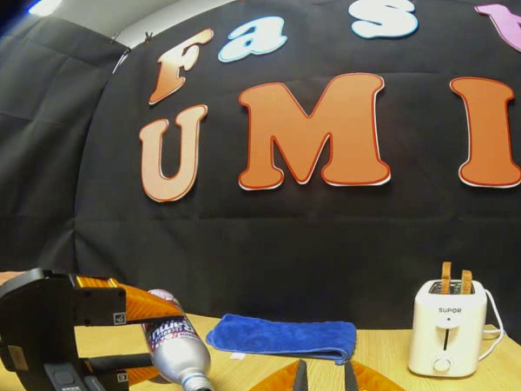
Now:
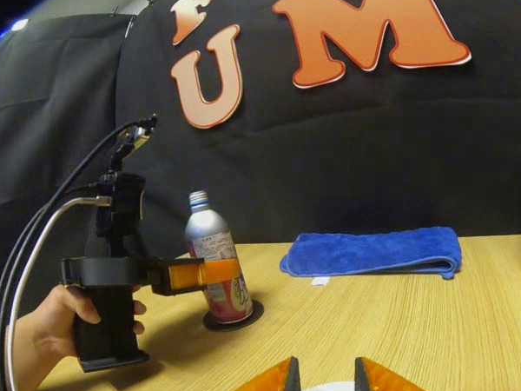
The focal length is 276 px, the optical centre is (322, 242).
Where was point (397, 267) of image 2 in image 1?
[299, 352]
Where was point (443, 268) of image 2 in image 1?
[336, 356]
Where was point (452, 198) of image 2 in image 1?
[354, 297]
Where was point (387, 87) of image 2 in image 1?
[314, 200]
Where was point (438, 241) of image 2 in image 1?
[336, 335]
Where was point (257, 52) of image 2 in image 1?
[216, 140]
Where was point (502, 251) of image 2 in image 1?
[392, 343]
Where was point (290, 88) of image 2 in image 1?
[236, 184]
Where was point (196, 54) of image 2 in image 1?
[165, 123]
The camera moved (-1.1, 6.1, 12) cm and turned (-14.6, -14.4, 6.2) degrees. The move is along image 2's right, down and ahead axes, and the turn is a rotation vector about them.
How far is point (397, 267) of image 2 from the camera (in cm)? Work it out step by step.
In image 1: (299, 352)
Lens distortion: too large to triangulate
Depth ~ 40.4 cm
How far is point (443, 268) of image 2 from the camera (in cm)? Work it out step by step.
In image 1: (336, 356)
Lens distortion: too large to triangulate
Depth ~ 38.0 cm
